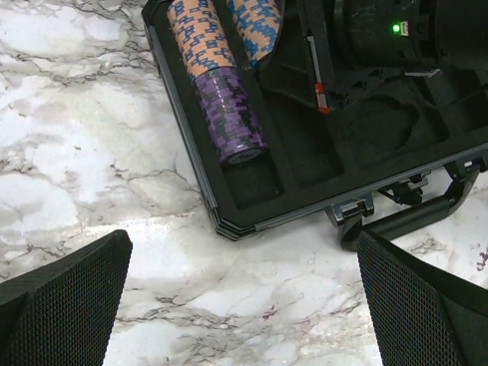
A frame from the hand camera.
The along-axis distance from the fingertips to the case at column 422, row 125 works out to 18.4 centimeters.
